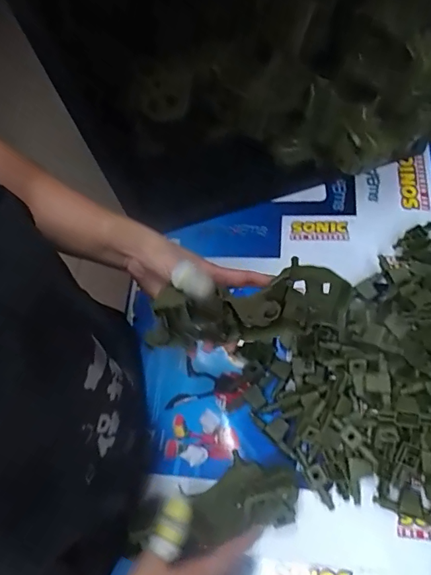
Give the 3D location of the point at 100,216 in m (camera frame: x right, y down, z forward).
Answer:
(-0.111, -0.068, 0.429)

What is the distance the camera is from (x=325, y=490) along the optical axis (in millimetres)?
475

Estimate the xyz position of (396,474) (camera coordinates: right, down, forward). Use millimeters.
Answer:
(176, 182, 436)

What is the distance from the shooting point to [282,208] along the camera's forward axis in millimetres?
645

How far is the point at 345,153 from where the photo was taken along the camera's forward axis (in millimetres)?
536

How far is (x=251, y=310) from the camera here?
1.336 ft

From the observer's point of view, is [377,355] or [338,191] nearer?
[377,355]

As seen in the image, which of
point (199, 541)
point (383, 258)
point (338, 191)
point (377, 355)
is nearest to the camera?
point (199, 541)

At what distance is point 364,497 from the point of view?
466mm

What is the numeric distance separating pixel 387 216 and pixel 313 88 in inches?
7.66

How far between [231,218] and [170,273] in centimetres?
27.1

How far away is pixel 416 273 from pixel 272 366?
21.2 centimetres

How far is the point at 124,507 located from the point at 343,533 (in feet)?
0.74

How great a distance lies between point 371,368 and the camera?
1.629ft

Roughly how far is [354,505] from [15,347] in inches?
15.34

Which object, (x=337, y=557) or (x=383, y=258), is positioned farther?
(x=383, y=258)

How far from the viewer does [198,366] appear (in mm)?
559

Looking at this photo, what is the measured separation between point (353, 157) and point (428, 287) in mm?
175

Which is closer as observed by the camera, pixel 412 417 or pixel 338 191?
pixel 412 417

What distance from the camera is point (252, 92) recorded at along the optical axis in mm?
547

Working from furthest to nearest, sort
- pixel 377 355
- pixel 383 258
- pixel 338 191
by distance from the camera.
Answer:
1. pixel 338 191
2. pixel 383 258
3. pixel 377 355

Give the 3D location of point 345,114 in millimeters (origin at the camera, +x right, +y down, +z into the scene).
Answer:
(156, -209, 538)

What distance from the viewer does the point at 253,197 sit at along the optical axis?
25.88 inches
